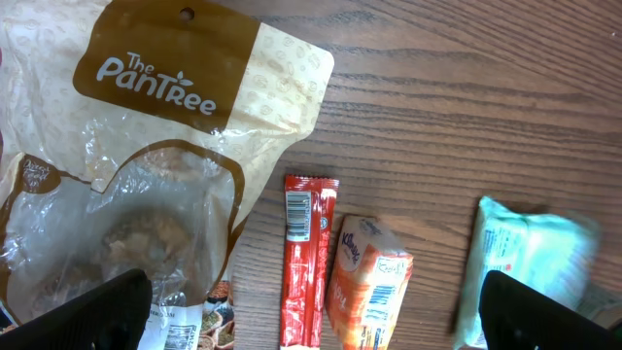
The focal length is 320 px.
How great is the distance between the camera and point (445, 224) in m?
0.237

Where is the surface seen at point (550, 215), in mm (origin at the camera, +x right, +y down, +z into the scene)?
(186, 31, 243)

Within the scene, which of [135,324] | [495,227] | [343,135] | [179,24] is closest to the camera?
[135,324]

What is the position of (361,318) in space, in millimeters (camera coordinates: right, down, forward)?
(28, 81, 179)

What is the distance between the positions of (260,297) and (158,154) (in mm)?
119

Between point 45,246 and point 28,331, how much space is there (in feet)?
0.464

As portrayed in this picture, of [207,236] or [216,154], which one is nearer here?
[216,154]

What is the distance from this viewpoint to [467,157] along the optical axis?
22.6 cm

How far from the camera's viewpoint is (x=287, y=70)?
166 mm

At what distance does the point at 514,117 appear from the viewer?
225 mm

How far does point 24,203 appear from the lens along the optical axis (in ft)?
0.533

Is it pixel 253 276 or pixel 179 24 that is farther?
pixel 253 276

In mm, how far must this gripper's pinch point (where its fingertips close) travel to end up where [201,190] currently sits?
101

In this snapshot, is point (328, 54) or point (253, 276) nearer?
point (328, 54)

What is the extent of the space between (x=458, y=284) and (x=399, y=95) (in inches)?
6.38

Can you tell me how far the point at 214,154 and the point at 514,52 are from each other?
0.207 metres

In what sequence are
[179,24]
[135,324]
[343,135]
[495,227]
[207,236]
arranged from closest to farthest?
[135,324], [179,24], [207,236], [343,135], [495,227]

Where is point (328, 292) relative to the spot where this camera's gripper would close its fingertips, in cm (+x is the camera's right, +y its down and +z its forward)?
(1.3, 4.5, 11.8)

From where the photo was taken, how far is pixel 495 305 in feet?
0.263

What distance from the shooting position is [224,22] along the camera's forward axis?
0.157m

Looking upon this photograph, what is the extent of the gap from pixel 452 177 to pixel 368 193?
6.4cm

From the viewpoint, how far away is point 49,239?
0.166m

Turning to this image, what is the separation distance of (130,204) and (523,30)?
0.876ft

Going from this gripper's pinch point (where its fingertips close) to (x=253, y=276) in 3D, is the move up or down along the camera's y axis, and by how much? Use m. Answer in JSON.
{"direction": "down", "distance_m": 0.034}

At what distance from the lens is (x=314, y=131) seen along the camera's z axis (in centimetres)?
19.6

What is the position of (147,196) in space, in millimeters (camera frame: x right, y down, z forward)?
(-88, 11, 168)

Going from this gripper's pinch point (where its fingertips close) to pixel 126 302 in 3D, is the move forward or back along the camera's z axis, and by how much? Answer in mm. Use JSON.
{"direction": "back", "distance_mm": 19}
